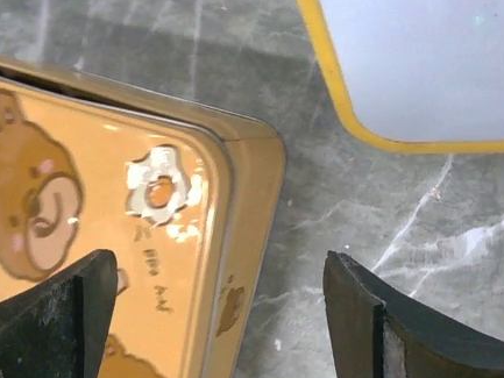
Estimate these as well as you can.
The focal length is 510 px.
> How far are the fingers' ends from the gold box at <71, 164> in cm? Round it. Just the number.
11
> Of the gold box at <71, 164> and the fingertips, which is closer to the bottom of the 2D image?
the fingertips
